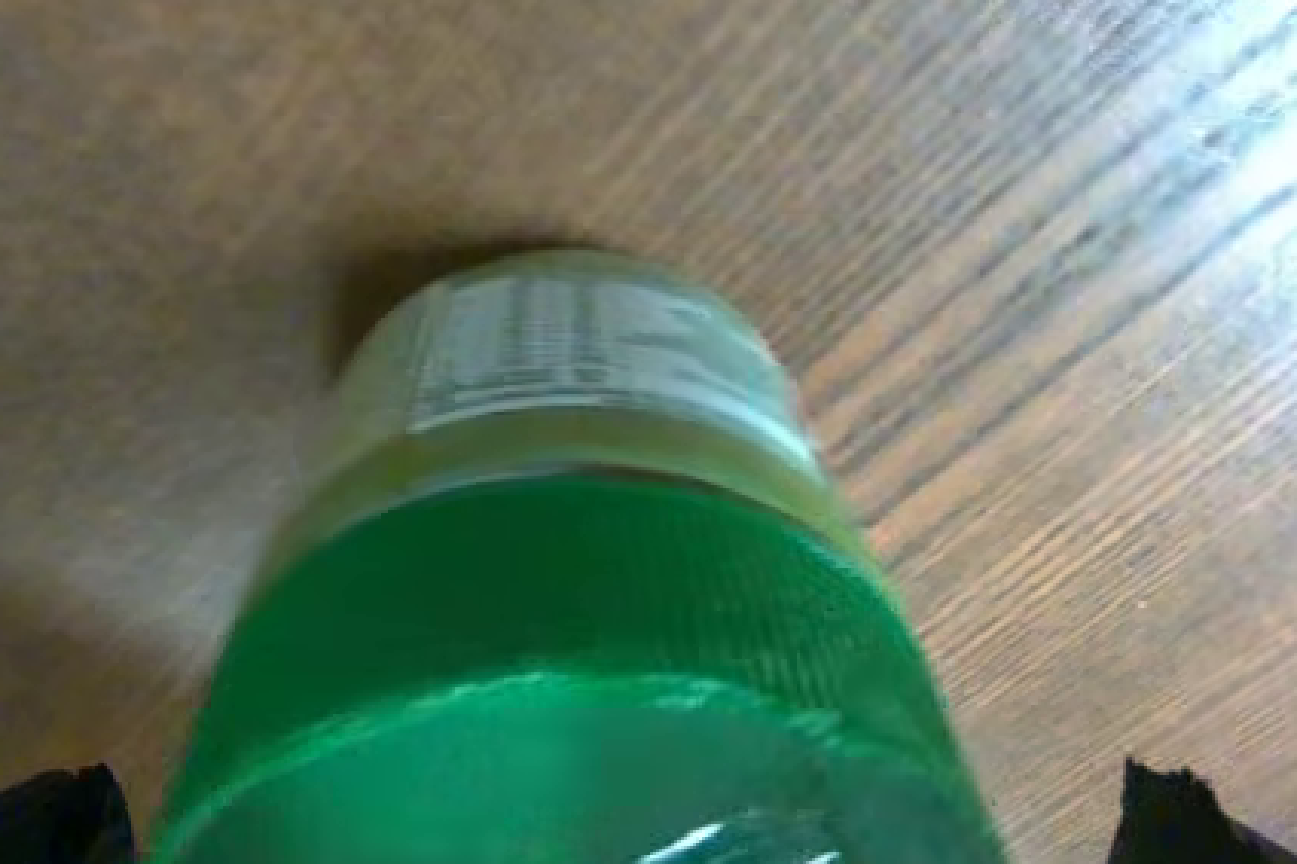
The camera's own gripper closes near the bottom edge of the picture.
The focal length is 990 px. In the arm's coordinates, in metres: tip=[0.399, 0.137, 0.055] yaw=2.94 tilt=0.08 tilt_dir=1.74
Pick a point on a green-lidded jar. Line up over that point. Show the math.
Green-lidded jar: at (578, 795)
Spot straight below the gripper: (581, 503)
Gap right in the image ≈ -0.002 m
Gap up in the image ≈ 0.028 m, ignoring height (the point only appears below the landing spot because of the viewpoint)
Image right, in the arm's axes = (cos(yaw), sin(yaw)) = (cos(2.94), sin(2.94)) = (-0.980, 0.200)
Image up, in the arm's axes = (-sin(yaw), cos(yaw)) = (-0.200, -0.980)
Move = gap right × image right + gap up × image up = -0.002 × (-0.980, 0.200) + 0.028 × (-0.200, -0.980) = (-0.004, -0.028) m
New position = tip + move = (0.399, 0.137) + (-0.004, -0.028) = (0.395, 0.109) m
Distance to move = √((-0.004)² + (-0.028)²) = 0.028 m
Lined up before moving (within 0.02 m)? 0.028 ≥ 0.02, so no
